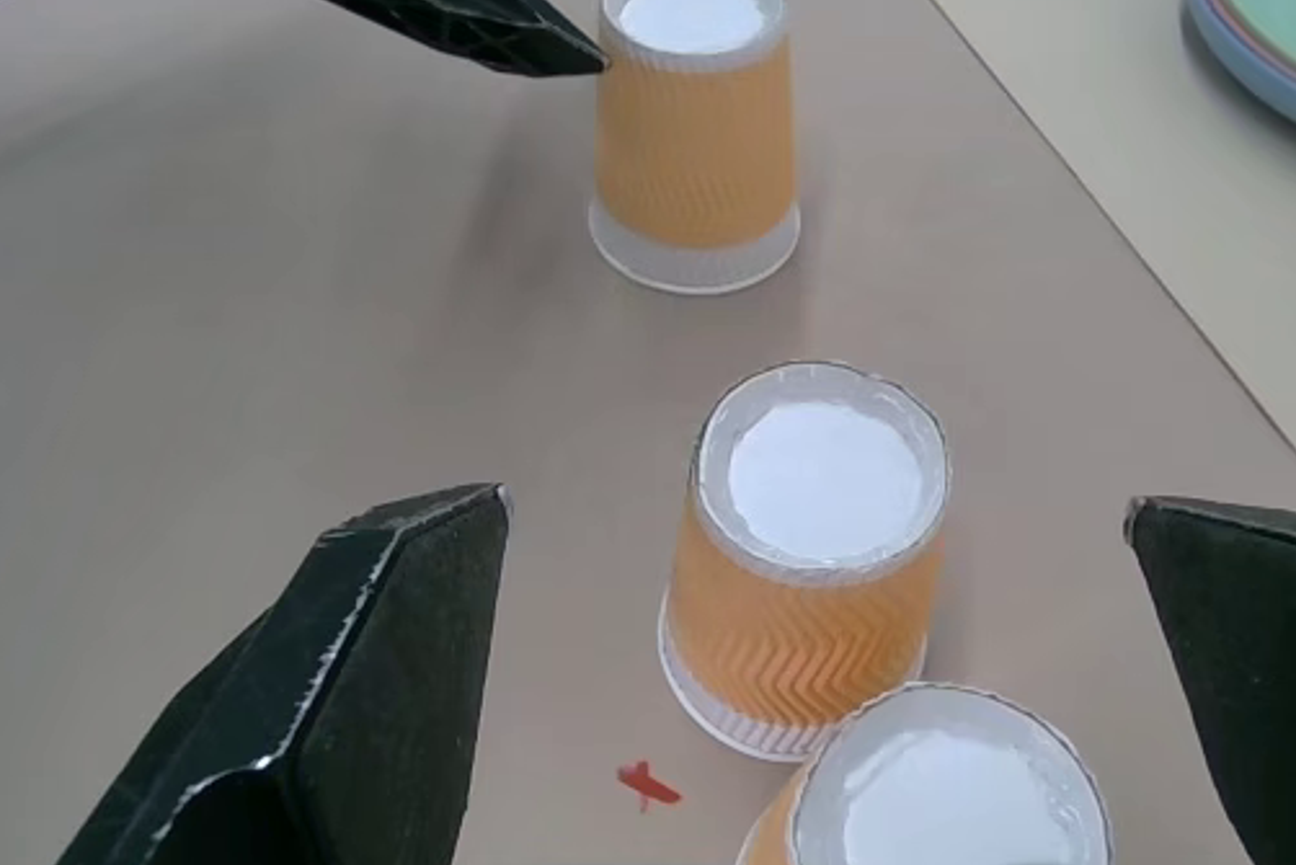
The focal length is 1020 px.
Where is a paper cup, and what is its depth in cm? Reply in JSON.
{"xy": [693, 213], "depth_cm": 31.6}
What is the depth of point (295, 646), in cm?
6.4
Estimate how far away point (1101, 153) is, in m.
0.412
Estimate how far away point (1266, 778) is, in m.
0.080
